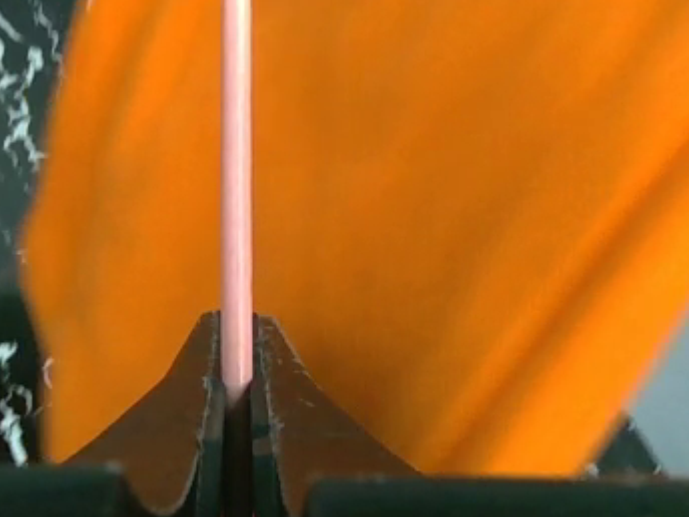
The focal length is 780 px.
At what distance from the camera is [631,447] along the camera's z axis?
2.216 ft

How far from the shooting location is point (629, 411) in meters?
0.70

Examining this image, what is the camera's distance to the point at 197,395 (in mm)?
101

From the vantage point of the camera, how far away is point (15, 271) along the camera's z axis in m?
0.51

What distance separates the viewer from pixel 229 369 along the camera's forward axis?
11.3 cm

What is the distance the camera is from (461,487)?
3.5 centimetres

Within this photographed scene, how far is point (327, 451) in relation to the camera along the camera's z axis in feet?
0.28

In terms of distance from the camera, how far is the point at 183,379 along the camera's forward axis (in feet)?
0.35

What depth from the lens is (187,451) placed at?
0.271 ft

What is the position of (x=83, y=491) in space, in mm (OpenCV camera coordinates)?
(-11, 10, 33)
